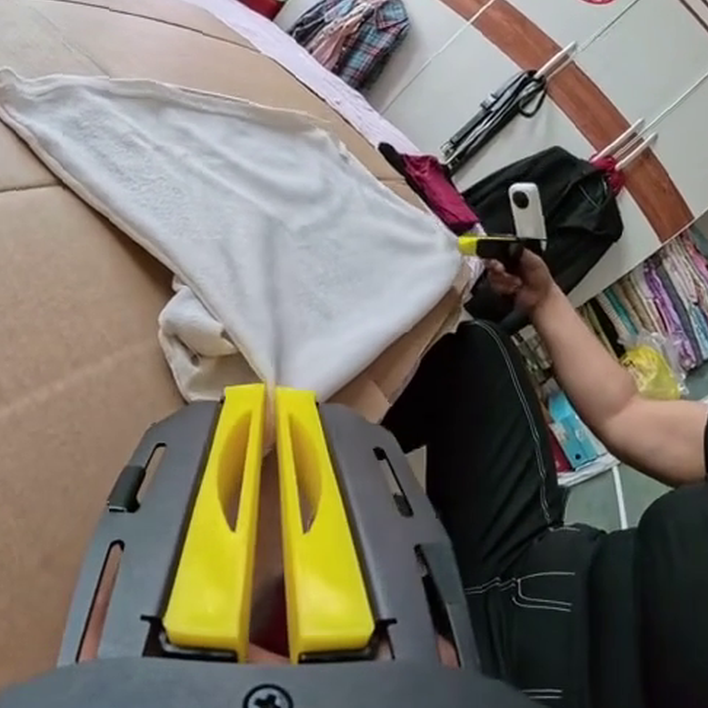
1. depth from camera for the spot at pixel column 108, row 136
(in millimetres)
392 millimetres.
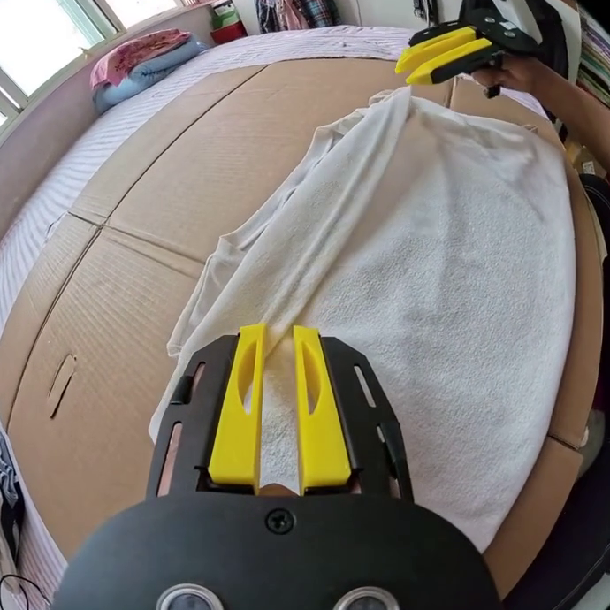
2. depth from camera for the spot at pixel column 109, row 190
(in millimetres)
620 millimetres.
